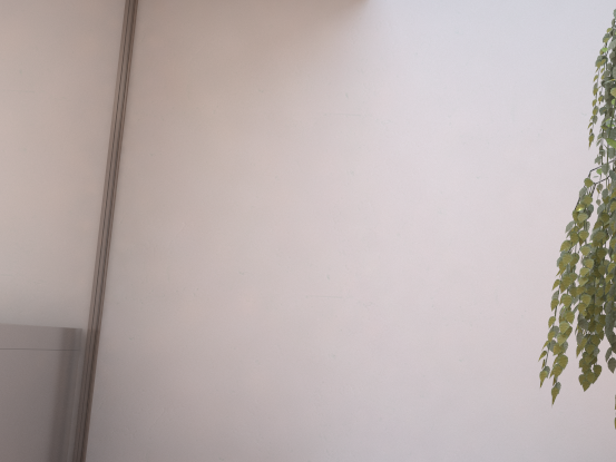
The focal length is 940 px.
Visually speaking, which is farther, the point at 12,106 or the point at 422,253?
the point at 422,253

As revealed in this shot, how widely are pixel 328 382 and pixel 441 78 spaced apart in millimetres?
1541

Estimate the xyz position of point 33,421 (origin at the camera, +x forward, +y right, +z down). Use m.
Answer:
(4.49, -1.09, 0.82)

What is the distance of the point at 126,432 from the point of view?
4.83 m

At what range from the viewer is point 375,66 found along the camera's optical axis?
4.72 meters

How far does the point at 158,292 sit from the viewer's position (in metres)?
4.88

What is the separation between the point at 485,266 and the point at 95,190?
1801 mm

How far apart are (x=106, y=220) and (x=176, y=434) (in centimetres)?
106

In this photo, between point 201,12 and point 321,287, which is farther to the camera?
point 201,12

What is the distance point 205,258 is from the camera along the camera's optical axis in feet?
15.9

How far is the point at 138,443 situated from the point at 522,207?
2.09 meters

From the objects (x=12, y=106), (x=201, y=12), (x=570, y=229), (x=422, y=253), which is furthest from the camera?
(x=201, y=12)

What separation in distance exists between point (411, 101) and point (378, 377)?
4.36 ft

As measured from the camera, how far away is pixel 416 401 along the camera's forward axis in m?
4.46

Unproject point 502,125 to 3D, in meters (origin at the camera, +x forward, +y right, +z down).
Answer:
(4.51, 0.89, -0.52)

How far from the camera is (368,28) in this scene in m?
4.76

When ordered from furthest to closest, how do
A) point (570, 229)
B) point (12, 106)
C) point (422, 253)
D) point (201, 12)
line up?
point (201, 12), point (422, 253), point (12, 106), point (570, 229)

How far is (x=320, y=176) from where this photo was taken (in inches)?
186

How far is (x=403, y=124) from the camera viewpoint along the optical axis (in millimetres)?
4650

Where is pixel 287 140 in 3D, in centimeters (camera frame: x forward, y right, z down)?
(480, -9, -43)

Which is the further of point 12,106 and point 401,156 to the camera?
point 401,156

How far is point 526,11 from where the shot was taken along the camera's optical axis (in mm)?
4551

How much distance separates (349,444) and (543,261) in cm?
125
